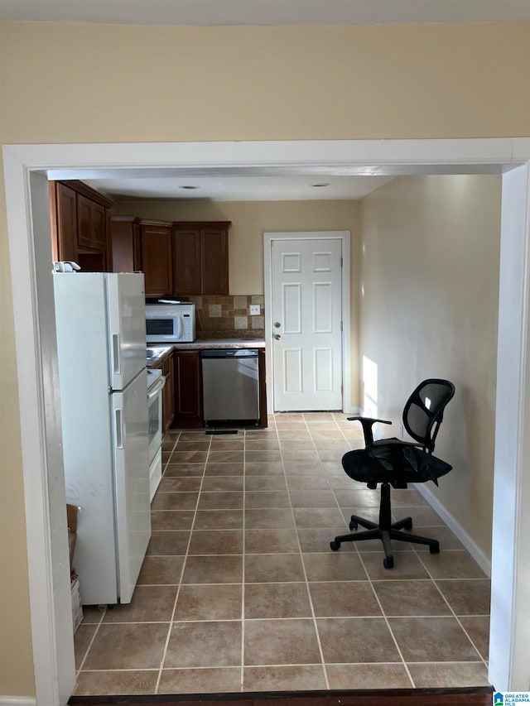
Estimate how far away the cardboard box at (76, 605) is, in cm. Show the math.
Edges: (73, 570), (77, 629)
True size ~ 26.9 cm
Apparent size = sqrt((77 - 73)**2 + (629 - 570)**2) = 59 px
Focal length ~ 580 px
Depth = focal length * true size / apparent size = 580 * 26.9 / 59 = 264.4 cm
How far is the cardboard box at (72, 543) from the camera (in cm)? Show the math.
Edges: (67, 504), (71, 573)
True size ~ 31.6 cm
Apparent size = sqrt((71 - 67)**2 + (573 - 504)**2) = 69 px
Depth = focal length * true size / apparent size = 580 * 31.6 / 69 = 265.6 cm
